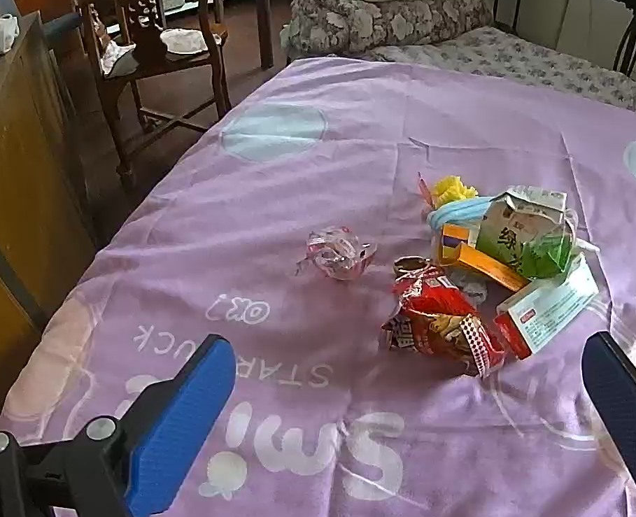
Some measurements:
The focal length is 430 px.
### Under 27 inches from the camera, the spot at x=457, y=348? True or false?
True.

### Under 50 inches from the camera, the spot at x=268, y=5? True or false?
False.

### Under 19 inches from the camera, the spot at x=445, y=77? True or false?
False.

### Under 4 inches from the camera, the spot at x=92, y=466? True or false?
True.

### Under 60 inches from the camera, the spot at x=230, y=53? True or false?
False.

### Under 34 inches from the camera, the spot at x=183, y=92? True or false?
False.

